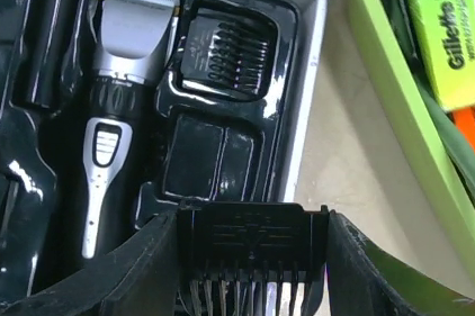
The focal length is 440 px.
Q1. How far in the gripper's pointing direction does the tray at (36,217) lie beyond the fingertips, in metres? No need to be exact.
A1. Estimated 0.04 m.

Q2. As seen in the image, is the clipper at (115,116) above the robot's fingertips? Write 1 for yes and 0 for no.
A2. 1.

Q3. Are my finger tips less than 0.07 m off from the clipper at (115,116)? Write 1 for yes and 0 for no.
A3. 0

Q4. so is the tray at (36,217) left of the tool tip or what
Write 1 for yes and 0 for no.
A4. 1

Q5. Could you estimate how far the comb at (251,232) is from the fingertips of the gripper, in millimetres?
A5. Approximately 11 mm.

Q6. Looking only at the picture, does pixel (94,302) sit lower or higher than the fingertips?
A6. Pixel (94,302) is lower in the picture.

